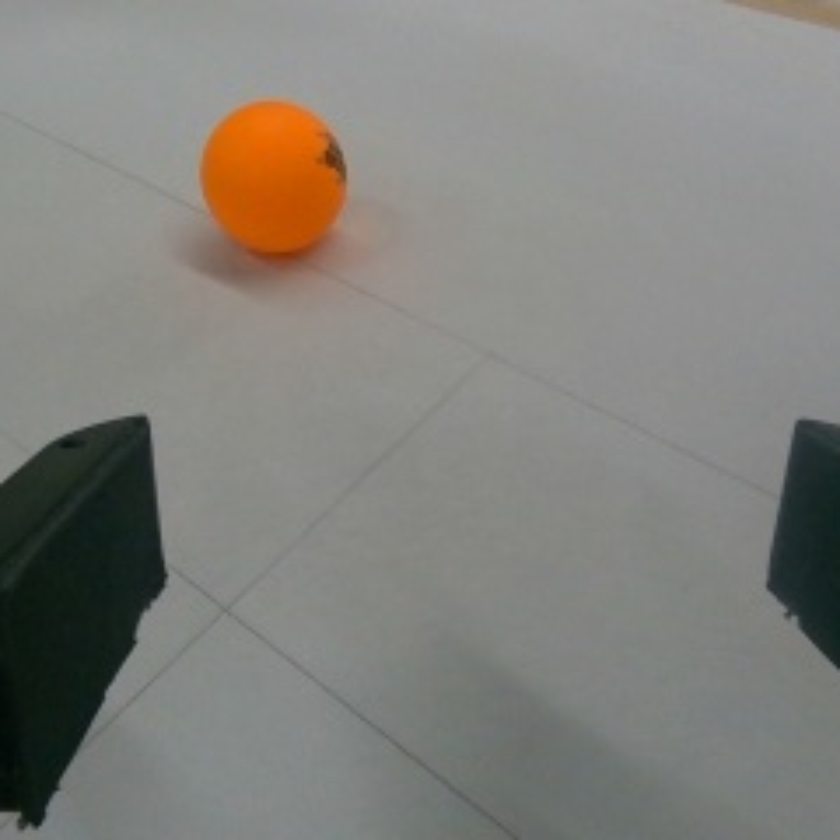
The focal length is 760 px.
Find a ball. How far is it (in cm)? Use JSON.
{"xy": [274, 176], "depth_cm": 19.6}
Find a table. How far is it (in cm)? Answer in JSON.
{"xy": [705, 264], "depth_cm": 22.5}
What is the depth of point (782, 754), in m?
0.13
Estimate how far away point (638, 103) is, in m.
0.30
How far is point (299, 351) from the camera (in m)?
0.19
